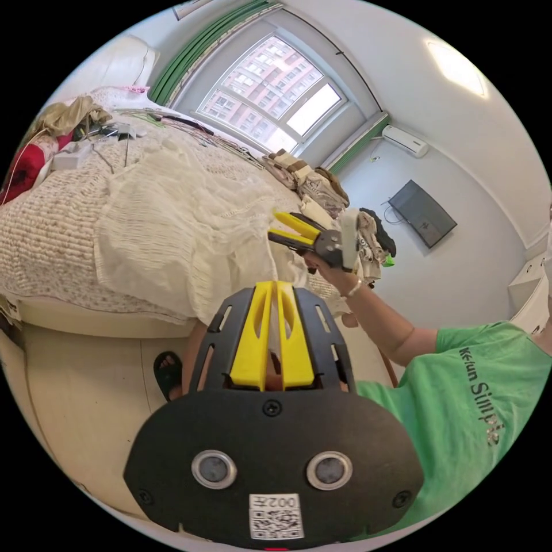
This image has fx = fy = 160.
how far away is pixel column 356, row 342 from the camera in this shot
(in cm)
179.8 cm.
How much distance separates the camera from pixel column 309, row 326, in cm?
8.3 cm.
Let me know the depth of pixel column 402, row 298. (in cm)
191.4 cm.
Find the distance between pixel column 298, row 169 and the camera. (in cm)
108.6 cm.
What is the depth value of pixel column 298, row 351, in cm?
7.2 cm.
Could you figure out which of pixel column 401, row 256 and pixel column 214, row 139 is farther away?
Pixel column 401, row 256.
